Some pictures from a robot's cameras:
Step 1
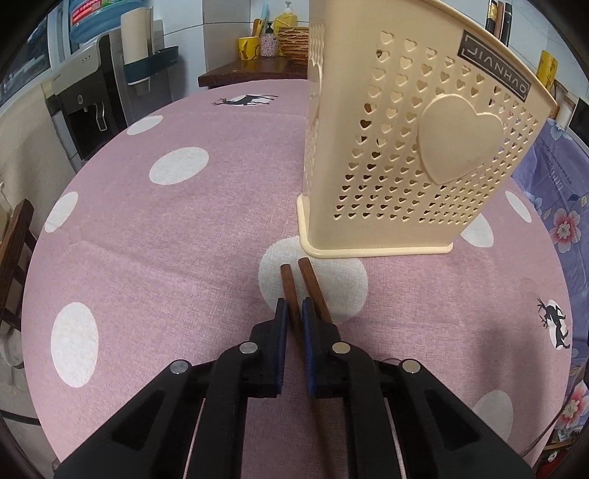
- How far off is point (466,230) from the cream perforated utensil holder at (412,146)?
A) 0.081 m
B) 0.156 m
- B) 0.156 m
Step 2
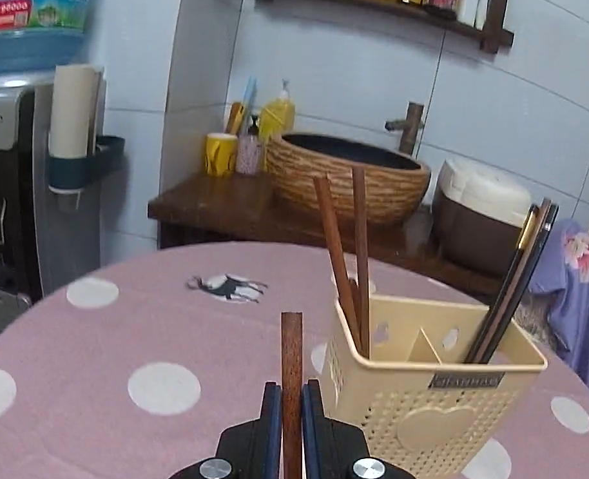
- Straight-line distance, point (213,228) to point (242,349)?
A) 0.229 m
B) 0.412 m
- B) 0.412 m
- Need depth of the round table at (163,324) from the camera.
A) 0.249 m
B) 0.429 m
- B) 0.429 m
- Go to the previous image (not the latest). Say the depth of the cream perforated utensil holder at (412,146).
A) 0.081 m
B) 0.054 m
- A) 0.081 m
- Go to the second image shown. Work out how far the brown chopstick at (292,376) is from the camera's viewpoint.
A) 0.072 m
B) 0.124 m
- B) 0.124 m
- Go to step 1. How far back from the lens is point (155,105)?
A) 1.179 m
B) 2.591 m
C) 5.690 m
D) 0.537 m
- D) 0.537 m
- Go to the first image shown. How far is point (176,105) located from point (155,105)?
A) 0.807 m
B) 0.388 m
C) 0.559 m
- B) 0.388 m
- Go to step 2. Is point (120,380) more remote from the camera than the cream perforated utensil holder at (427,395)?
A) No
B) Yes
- B) Yes
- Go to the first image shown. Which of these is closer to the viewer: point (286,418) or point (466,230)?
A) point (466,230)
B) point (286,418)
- B) point (286,418)
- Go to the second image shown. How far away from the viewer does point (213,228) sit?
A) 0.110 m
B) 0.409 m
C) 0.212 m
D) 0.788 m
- D) 0.788 m
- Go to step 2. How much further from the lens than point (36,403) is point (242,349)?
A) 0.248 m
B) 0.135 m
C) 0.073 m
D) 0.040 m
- B) 0.135 m
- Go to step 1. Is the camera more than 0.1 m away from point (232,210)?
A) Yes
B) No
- A) Yes
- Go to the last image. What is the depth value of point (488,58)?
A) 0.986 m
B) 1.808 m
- A) 0.986 m
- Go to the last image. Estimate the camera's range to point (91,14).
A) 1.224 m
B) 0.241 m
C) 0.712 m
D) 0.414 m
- C) 0.712 m
